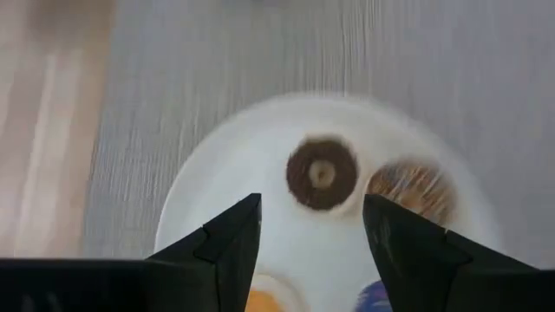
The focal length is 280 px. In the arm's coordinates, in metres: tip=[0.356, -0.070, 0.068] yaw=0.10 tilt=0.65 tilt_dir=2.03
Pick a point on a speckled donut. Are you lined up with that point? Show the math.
Speckled donut: at (412, 191)
Going straight down, the gripper lands at: (324, 216)
Error right in the picture ≈ 0.047 m
Error up in the picture ≈ 0.010 m
Picture right, in the arm's axes = (cos(yaw), sin(yaw)) = (cos(0.10), sin(0.10)) = (0.995, 0.100)
Picture up, in the arm's axes = (-sin(yaw), cos(yaw)) = (-0.100, 0.995)
Move = error right * picture right + error up * picture up = 0.047 * (0.995, 0.100) + 0.010 * (-0.100, 0.995) = (0.046, 0.015) m
Goal = tip + move = (0.356, -0.070) + (0.046, 0.015) = (0.402, -0.055) m
Length of the move = sqrt(0.046^2 + 0.015^2) = 0.048 m
Lined up (within 0.02 m)? 0.048 >= 0.02, so no
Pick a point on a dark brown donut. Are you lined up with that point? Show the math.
Dark brown donut: at (322, 174)
Going straight down, the gripper lands at: (324, 216)
Error right in the picture ≈ 0.000 m
Error up in the picture ≈ 0.024 m
Picture right, in the arm's axes = (cos(yaw), sin(yaw)) = (cos(0.10), sin(0.10)) = (0.995, 0.100)
Picture up, in the arm's axes = (-sin(yaw), cos(yaw)) = (-0.100, 0.995)
Move = error right * picture right + error up * picture up = 0.000 * (0.995, 0.100) + 0.024 * (-0.100, 0.995) = (-0.002, 0.024) m
Goal = tip + move = (0.356, -0.070) + (-0.002, 0.024) = (0.354, -0.046) m
Length of the move = sqrt((-0.002)^2 + 0.024^2) = 0.024 m
Lined up (within 0.02 m)? 0.024 >= 0.02, so no
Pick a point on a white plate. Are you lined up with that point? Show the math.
White plate: at (225, 172)
Going straight down, the gripper lands at: (324, 216)
Error right in the picture ≈ -0.065 m
Error up in the picture ≈ 0.030 m
Picture right, in the arm's axes = (cos(yaw), sin(yaw)) = (cos(0.10), sin(0.10)) = (0.995, 0.100)
Picture up, in the arm's axes = (-sin(yaw), cos(yaw)) = (-0.100, 0.995)
Move = error right * picture right + error up * picture up = -0.065 * (0.995, 0.100) + 0.030 * (-0.100, 0.995) = (-0.068, 0.023) m
Goal = tip + move = (0.356, -0.070) + (-0.068, 0.023) = (0.288, -0.047) m
Length of the move = sqrt((-0.068)^2 + 0.023^2) = 0.072 m
Lined up (within 0.02 m)? 0.072 >= 0.02, so no
